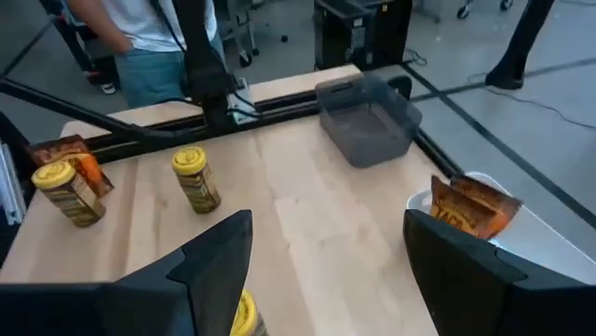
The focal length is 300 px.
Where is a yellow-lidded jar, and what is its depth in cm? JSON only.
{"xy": [191, 167], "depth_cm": 42.8}
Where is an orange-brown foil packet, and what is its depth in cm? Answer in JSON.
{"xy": [65, 148], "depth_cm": 47.7}
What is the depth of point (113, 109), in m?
2.277
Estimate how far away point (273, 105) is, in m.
0.690
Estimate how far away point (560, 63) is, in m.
2.450
